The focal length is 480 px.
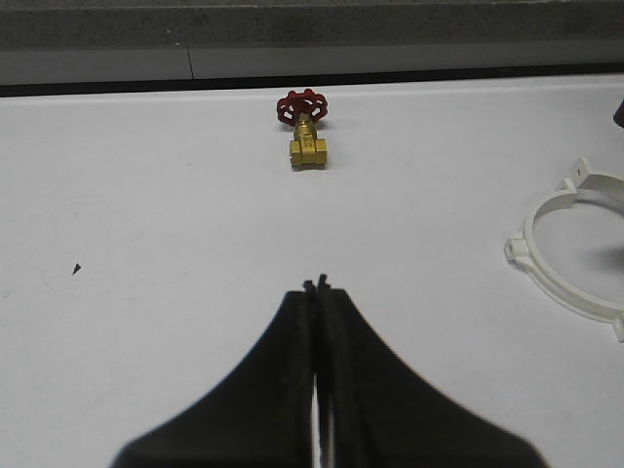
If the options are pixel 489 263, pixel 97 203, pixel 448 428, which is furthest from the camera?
pixel 97 203

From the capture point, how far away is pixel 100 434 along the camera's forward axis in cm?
30.6

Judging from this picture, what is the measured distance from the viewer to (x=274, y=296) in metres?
0.374

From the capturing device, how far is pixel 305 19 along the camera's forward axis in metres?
0.479

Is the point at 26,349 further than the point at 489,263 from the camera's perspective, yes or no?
No

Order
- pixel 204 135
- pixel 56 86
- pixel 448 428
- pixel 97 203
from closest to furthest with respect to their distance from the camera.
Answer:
1. pixel 448 428
2. pixel 97 203
3. pixel 204 135
4. pixel 56 86

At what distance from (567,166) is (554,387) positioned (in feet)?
0.772

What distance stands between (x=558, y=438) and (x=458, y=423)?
30.8 centimetres

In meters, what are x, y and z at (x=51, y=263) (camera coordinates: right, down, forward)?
(-0.209, 0.041, 0.385)

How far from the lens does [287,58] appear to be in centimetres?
52.6

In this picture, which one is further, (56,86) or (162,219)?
(56,86)

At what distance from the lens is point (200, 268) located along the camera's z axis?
0.388 metres

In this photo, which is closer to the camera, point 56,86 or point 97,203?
point 97,203

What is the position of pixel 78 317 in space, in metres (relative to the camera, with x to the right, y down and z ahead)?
(-0.173, 0.078, 0.357)

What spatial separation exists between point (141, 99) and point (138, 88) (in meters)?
0.020

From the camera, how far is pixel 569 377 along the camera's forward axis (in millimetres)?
337

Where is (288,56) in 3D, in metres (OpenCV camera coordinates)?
(-0.027, -0.171, 0.525)

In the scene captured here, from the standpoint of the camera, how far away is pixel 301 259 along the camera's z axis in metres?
0.396

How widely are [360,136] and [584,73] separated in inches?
11.83

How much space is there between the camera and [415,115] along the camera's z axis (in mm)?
520

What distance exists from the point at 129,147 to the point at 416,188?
11.16 inches

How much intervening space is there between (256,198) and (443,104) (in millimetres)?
242

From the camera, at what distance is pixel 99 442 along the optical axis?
30.3 cm
